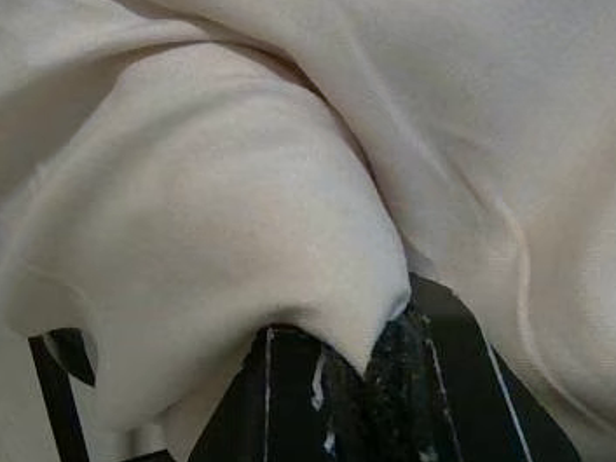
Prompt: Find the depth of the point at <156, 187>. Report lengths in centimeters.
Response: 9.9

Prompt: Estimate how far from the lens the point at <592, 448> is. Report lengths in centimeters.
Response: 8.0

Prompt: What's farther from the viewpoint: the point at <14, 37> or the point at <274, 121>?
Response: point at <14, 37>

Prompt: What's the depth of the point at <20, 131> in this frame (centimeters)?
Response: 13.2

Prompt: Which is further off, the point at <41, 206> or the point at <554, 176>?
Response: point at <41, 206>

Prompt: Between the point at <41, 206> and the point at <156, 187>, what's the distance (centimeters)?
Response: 3.0

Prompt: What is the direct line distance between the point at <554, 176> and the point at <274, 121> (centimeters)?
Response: 3.7

